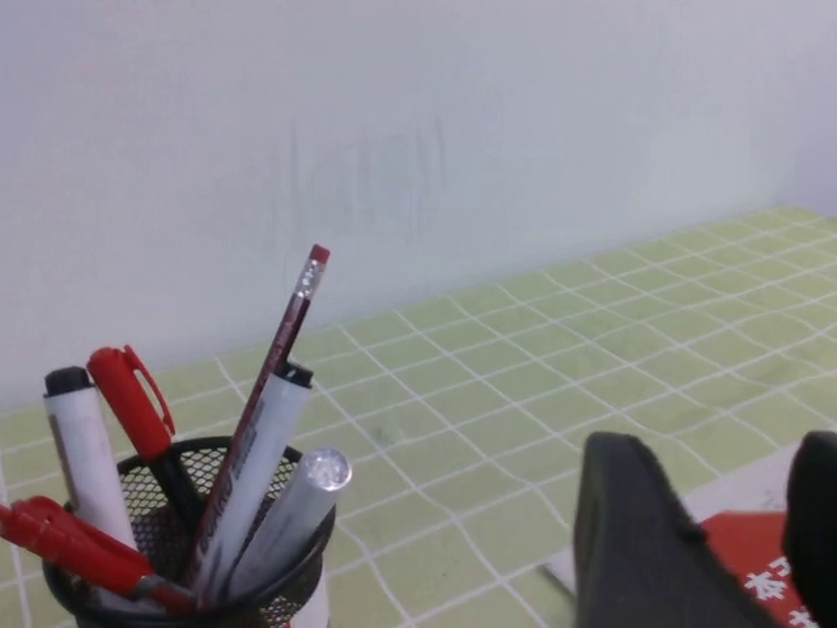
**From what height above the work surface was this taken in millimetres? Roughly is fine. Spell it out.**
two hundred sixty-seven millimetres

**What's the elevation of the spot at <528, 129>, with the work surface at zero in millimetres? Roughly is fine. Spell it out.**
one hundred twenty-two millimetres

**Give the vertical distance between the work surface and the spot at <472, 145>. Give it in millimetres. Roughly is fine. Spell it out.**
one hundred seventeen millimetres

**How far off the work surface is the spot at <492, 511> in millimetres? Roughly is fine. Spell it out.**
zero millimetres

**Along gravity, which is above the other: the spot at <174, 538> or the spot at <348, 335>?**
the spot at <174, 538>

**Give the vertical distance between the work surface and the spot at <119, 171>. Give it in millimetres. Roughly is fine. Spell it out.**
one hundred thirty-nine millimetres

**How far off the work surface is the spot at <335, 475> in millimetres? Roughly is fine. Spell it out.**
one hundred thirty-one millimetres

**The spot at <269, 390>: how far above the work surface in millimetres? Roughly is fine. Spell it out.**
one hundred twenty-five millimetres

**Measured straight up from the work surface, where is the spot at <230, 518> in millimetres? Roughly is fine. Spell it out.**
eighty-nine millimetres

